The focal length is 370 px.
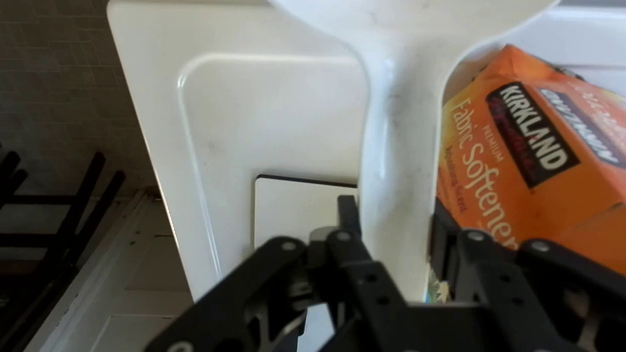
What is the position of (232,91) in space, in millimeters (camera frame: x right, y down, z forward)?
(-62, -65, 287)

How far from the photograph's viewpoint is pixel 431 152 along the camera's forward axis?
14.6 cm

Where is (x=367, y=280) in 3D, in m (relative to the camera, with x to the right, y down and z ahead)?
(0.014, 0.027, 0.095)

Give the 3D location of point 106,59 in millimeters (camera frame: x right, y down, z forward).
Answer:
(-682, -386, 1248)

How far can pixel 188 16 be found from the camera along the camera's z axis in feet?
0.835

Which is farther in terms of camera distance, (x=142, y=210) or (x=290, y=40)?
(x=142, y=210)

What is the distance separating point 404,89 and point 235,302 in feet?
0.322

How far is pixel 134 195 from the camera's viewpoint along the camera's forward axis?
155.6 centimetres

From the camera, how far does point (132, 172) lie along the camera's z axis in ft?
4.974

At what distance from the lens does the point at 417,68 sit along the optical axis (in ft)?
0.458

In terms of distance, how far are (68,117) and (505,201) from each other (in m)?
1.577

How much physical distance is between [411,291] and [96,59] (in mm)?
1397

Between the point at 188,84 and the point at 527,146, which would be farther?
the point at 188,84

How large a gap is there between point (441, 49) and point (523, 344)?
4.01 inches

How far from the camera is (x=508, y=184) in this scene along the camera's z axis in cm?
17.9

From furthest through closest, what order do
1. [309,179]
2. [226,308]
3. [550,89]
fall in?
[309,179]
[550,89]
[226,308]

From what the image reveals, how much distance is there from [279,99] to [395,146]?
0.159 m

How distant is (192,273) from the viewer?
417 millimetres

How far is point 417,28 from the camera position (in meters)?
0.134

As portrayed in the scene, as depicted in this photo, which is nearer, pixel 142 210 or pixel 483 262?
pixel 483 262

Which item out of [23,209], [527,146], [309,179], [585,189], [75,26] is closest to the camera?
[585,189]

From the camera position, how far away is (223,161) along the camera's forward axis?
0.326 meters
